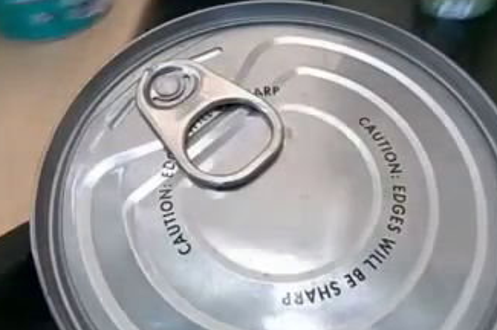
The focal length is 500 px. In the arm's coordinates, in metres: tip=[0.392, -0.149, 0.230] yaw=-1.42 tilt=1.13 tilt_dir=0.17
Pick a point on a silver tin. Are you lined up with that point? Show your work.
Silver tin: pixel (286, 210)
Where the gripper would land if lowered vertically: (274, 223)
Offset right in the picture ≈ 0.001 m
Offset up in the picture ≈ -0.011 m (as if seen from straight overhead; perspective puts the point's pixel above the landing spot)
Picture right, in the arm's axes = (cos(yaw), sin(yaw)) = (cos(-1.42), sin(-1.42)) = (0.150, -0.989)
Picture up, in the arm's axes = (-sin(yaw), cos(yaw)) = (0.989, 0.150)
Move = offset right × picture right + offset up × picture up = 0.001 × (0.150, -0.989) + (-0.011) × (0.989, 0.150) = (-0.011, -0.003) m
Target = tip + move = (0.392, -0.149) + (-0.011, -0.003) = (0.381, -0.152) m
Length of the move = √((-0.011)² + (-0.003)²) = 0.011 m
Lined up (within 0.02 m)? 0.011 < 0.02, so yes
